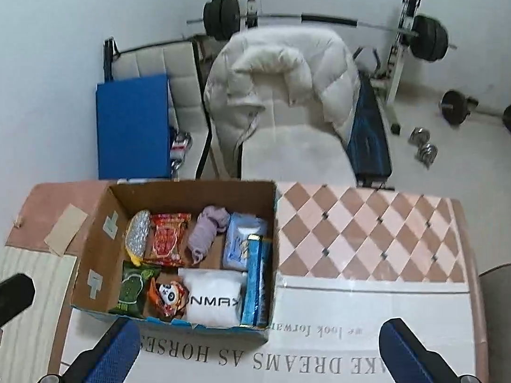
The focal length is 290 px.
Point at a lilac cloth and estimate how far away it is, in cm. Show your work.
Location: (214, 218)
Opposite edges: (190, 251), (223, 208)
Size in pixels = sqrt((223 - 190)^2 + (251 - 208)^2) = 54 px
Physical size: about 10.1 cm
Depth = focal length * physical size / size in pixels = 290 * 10.1 / 54 = 54.2 cm
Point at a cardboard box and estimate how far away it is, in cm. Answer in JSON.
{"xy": [95, 294], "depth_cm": 48.0}
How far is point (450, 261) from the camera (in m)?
0.52
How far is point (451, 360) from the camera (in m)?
0.42
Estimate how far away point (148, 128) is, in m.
0.99
